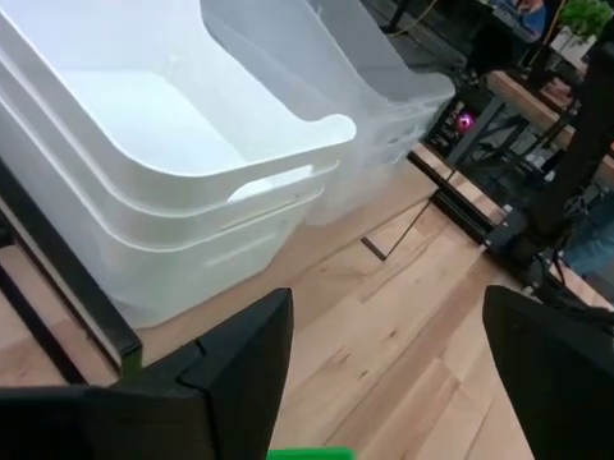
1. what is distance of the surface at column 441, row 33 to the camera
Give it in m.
4.39
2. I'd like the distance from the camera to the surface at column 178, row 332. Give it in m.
0.25
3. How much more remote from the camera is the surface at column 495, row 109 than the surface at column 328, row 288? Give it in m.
1.41
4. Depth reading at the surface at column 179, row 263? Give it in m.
0.20
